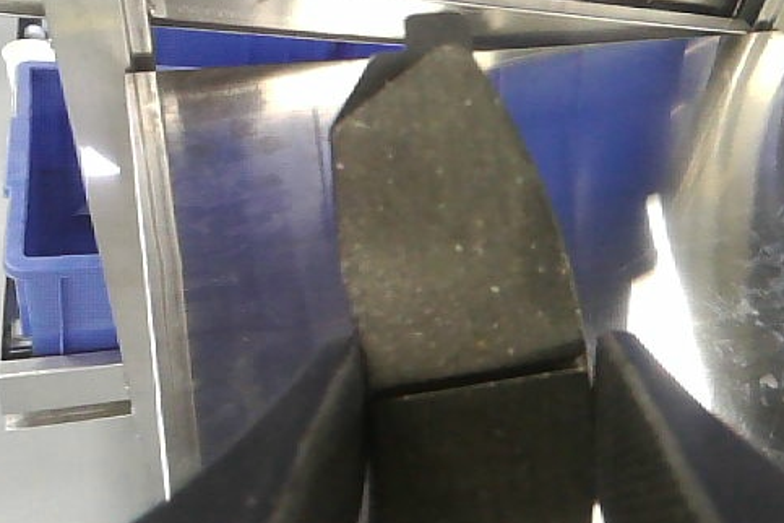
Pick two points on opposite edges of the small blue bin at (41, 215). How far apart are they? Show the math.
Physical size ≈ 30.4 cm
Endpoints: (16, 101), (72, 351)
Apparent size = √((72 - 16)² + (351 - 101)²) = 256 px
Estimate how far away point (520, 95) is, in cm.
65.4
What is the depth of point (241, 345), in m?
0.425
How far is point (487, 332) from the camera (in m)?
0.110
